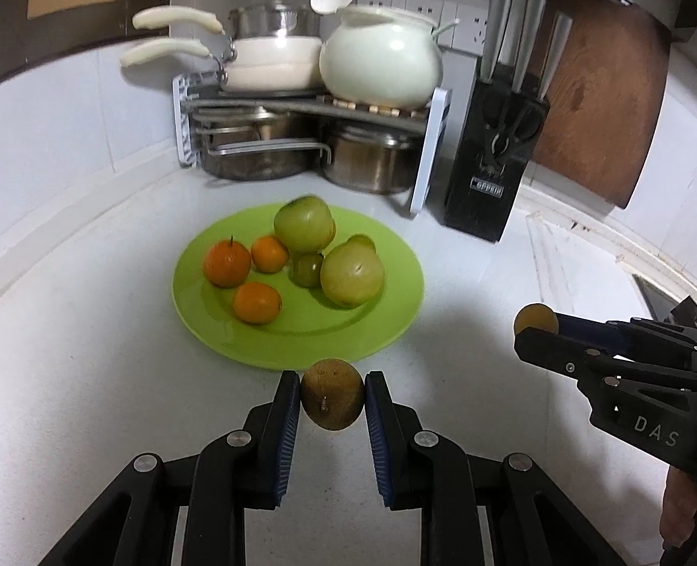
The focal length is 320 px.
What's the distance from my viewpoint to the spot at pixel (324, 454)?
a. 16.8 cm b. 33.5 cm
a. 16.8 cm
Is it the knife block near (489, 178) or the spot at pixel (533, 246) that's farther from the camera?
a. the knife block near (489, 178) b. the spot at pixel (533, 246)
b. the spot at pixel (533, 246)
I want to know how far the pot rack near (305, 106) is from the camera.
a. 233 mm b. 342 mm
b. 342 mm
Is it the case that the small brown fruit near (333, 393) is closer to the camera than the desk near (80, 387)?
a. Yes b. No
a. Yes
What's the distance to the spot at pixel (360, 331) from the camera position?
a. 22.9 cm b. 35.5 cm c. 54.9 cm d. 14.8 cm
a. 22.9 cm
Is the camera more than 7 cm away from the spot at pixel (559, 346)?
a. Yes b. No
a. Yes
